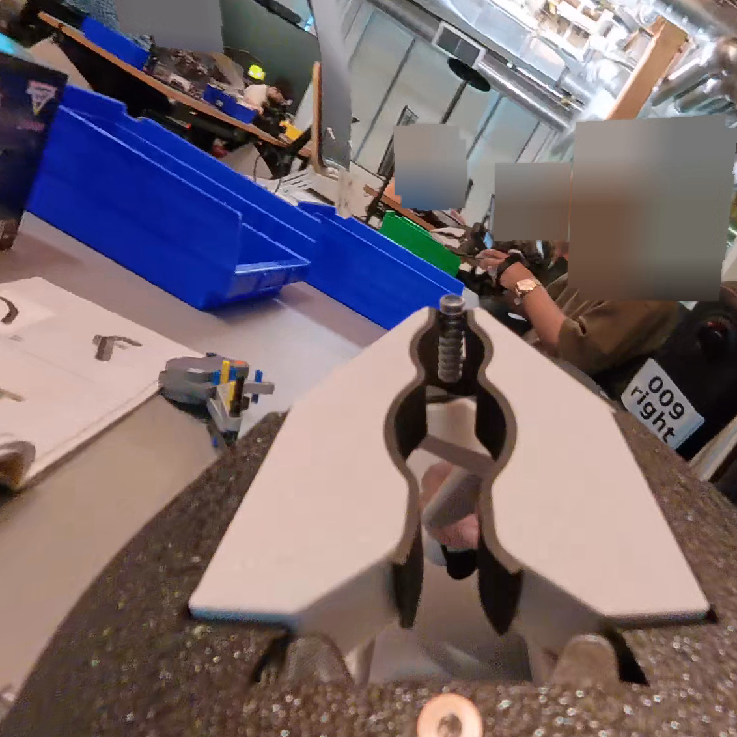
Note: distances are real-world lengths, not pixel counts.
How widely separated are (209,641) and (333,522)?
21 millimetres

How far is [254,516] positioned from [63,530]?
20.5 cm

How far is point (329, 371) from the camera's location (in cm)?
54.4

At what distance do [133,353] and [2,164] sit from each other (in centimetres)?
15.0

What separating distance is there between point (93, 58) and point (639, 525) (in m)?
3.739

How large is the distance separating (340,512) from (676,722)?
0.048 m

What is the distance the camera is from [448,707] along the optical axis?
5.1 cm

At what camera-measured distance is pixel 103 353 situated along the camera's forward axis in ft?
1.243

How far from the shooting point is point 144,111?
336.4 cm

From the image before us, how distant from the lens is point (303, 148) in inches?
188.48

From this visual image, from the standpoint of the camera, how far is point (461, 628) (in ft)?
0.973

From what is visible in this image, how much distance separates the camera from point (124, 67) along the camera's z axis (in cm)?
290.7

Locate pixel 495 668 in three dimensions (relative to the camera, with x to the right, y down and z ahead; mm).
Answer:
(72, 165, 279)

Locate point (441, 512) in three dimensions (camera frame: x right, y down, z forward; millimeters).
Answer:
(28, 53, 189)

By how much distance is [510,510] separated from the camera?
0.075 meters

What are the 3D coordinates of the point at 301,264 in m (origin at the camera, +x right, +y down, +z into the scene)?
(-0.074, -0.124, 0.656)

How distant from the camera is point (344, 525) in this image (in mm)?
76
